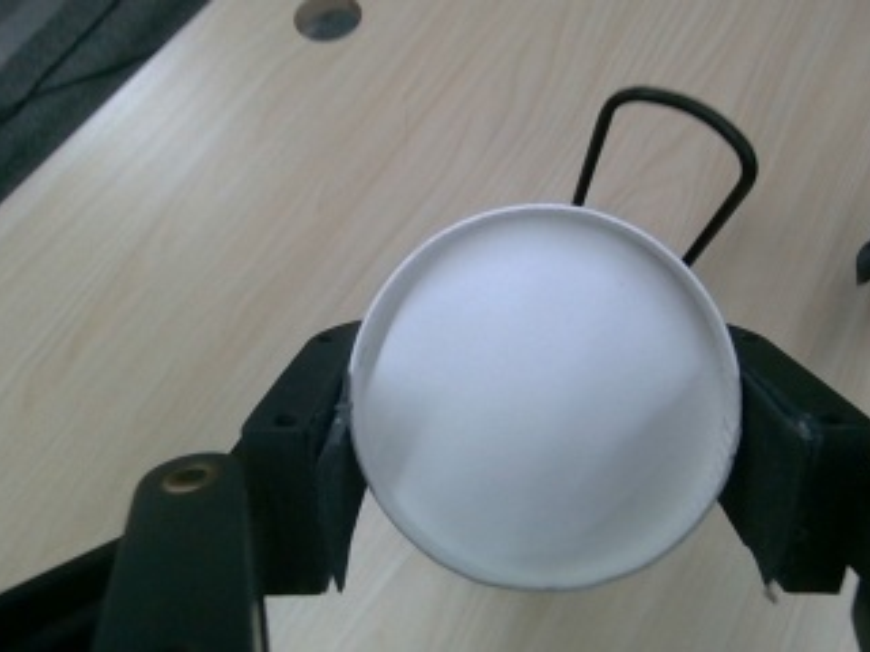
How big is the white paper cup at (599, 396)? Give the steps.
Real size ≈ 5.4 cm
Opposite edges: (352, 396), (738, 396)
Size in pixels = 738 − 352 = 386 px
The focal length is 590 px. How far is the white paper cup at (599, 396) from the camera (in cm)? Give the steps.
Depth = focal length × real size ÷ size in pixels = 590 × 5.4 ÷ 386 = 8.3 cm
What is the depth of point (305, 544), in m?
0.07
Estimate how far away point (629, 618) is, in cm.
28.4
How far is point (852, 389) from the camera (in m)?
0.32
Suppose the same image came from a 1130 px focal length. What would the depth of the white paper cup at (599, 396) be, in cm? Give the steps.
Depth = focal length × real size ÷ size in pixels = 1130 × 5.4 ÷ 386 = 15.8 cm
